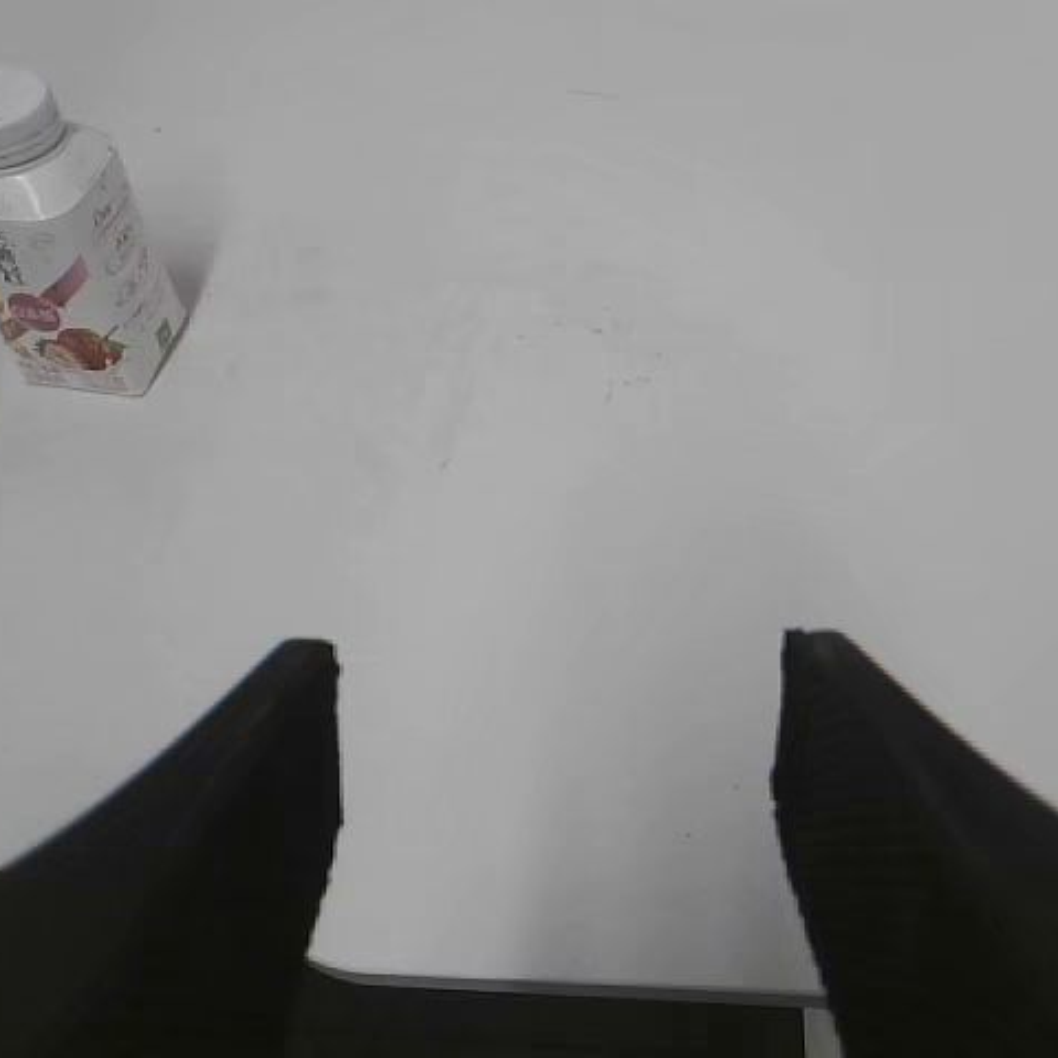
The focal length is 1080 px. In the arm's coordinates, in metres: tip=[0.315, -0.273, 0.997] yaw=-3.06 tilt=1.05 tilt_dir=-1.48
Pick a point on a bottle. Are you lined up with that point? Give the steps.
Bottle: pixel (29, 197)
Spot straight below the gripper: (570, 1054)
Error right in the picture ≈ -0.184 m
Error up in the picture ≈ 0.263 m
Picture right, in the arm's axes = (cos(yaw), sin(yaw)) = (cos(-3.06), sin(-3.06)) = (-0.997, -0.082)
Picture up, in the arm's axes = (-sin(yaw), cos(yaw)) = (0.082, -0.997)
Move = error right · picture right + error up · picture up = -0.184 · (-0.997, -0.082) + 0.263 · (0.082, -0.997) = (0.205, -0.247) m
Target = tip + move = (0.315, -0.273) + (0.205, -0.247) = (0.520, -0.520) m
Distance to move = √(0.205² + (-0.247)²) = 0.321 m
Lined up (within 0.02 m)? 0.321 ≥ 0.02, so no
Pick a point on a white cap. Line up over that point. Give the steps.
White cap: pixel (1, 120)
Spot straight below the gripper: (570, 1054)
Error right in the picture ≈ -0.187 m
Error up in the picture ≈ 0.274 m
Picture right, in the arm's axes = (cos(yaw), sin(yaw)) = (cos(-3.06), sin(-3.06)) = (-0.997, -0.082)
Picture up, in the arm's axes = (-sin(yaw), cos(yaw)) = (0.082, -0.997)
Move = error right · picture right + error up · picture up = -0.187 · (-0.997, -0.082) + 0.274 · (0.082, -0.997) = (0.209, -0.258) m
Target = tip + move = (0.315, -0.273) + (0.209, -0.258) = (0.524, -0.531) m
Distance to move = √(0.209² + (-0.258)²) = 0.332 m
Already lined up (within 0.02 m)? 0.332 ≥ 0.02, so no
